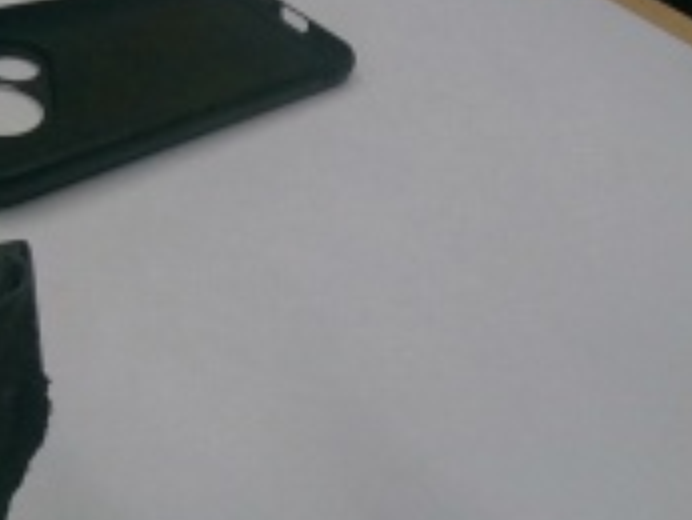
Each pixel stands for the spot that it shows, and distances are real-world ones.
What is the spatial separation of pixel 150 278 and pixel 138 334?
20 mm

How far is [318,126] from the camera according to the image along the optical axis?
0.30 metres

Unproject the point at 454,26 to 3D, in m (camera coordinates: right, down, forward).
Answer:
(0.048, -0.106, 0.392)

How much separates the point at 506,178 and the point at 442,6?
13.2 centimetres

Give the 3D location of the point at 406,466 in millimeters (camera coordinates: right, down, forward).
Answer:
(14, 48, 206)

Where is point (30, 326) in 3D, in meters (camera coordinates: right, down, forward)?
(-0.033, 0.007, 0.090)

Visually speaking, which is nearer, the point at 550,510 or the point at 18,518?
the point at 18,518

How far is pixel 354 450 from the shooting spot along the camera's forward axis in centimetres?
20.6

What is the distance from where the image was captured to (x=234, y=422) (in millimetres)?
201

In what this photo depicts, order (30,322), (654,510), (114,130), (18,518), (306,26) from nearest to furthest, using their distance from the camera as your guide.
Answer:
1. (30,322)
2. (18,518)
3. (654,510)
4. (114,130)
5. (306,26)

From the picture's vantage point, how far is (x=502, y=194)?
30.2cm

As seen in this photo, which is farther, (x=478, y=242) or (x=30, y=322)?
(x=478, y=242)

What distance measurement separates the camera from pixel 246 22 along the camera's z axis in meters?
0.34

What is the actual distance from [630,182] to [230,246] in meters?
0.17

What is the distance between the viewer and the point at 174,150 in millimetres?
269

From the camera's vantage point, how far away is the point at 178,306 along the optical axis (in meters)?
0.22

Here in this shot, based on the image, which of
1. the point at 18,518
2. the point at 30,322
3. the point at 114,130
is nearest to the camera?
the point at 30,322

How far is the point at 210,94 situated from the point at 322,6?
3.93 inches

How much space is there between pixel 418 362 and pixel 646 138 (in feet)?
0.60

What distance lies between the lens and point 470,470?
0.692ft

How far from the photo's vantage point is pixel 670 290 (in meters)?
0.29

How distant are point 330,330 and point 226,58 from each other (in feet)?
0.42

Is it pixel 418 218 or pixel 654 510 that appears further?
pixel 418 218
